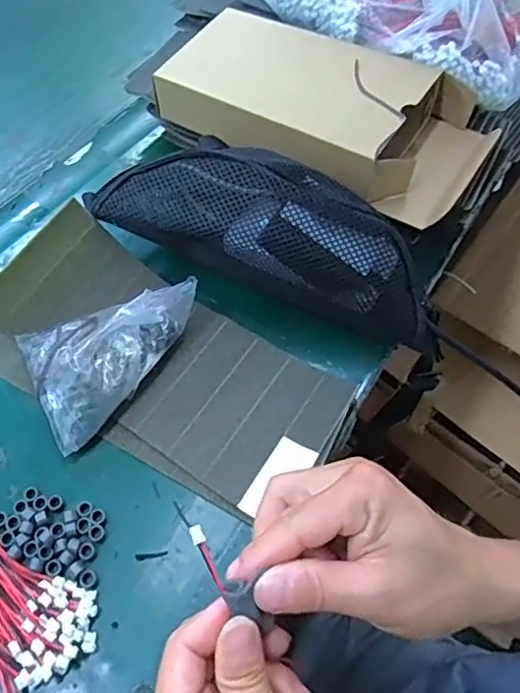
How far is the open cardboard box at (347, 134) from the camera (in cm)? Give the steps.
Edge pixels: (183, 44), (477, 171)
Actual size ≈ 30.2 cm
Size in the image = √((477 - 183)² + (171 - 44)²) = 320 px
Focal length ≈ 560 px
Depth = focal length · actual size / size in the image = 560 · 30.2 / 320 = 52.9 cm
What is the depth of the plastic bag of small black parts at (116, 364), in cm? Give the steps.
Edge pixels: (18, 346), (197, 282)
Actual size ≈ 14.6 cm
Size in the image = √((197 - 18)² + (346 - 282)²) = 190 px
Depth = focal length · actual size / size in the image = 560 · 14.6 / 190 = 43.0 cm
